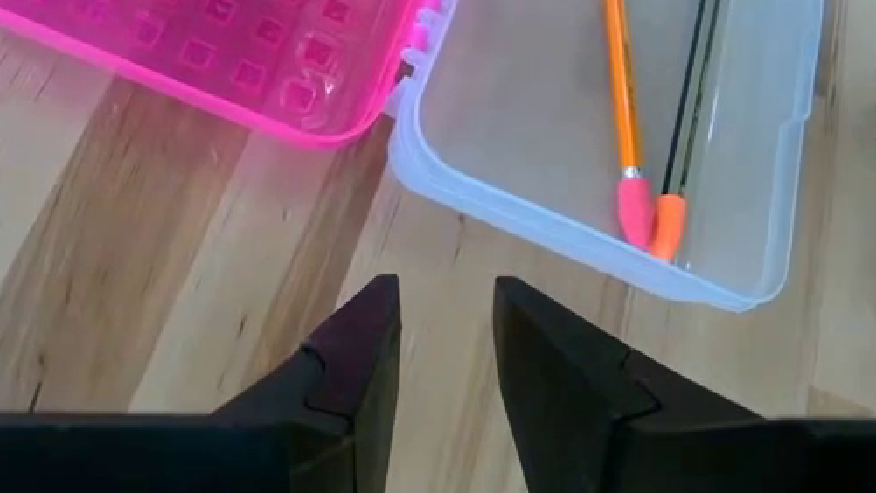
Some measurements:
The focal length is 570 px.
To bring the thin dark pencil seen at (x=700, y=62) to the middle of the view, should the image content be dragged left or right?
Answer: Left
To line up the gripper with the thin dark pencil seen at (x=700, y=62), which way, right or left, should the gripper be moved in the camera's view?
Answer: Right
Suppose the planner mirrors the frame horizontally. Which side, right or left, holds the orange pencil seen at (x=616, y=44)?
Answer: Left
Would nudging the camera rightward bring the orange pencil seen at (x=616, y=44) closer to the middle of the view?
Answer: Yes
